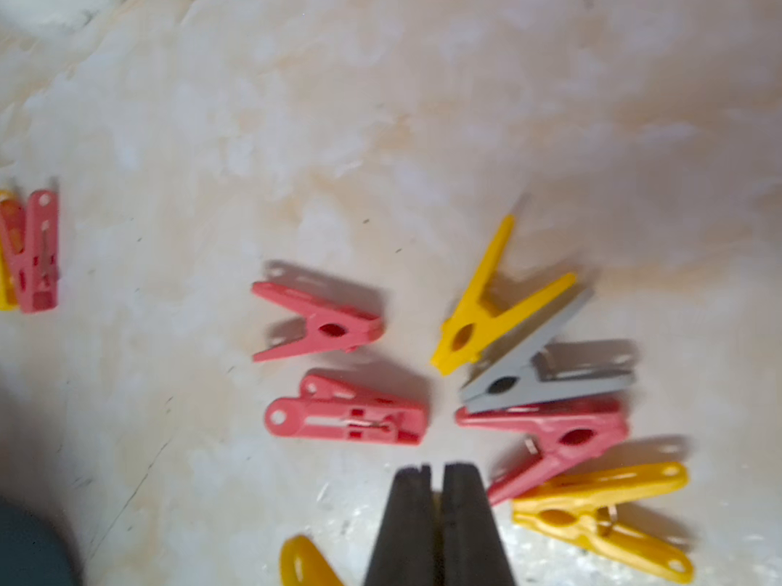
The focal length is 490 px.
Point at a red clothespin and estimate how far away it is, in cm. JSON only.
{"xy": [337, 412], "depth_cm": 17.3}
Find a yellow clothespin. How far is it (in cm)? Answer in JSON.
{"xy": [569, 509], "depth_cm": 15.7}
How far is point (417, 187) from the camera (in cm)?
18.5
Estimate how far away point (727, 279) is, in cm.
15.1
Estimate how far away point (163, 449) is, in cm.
22.5
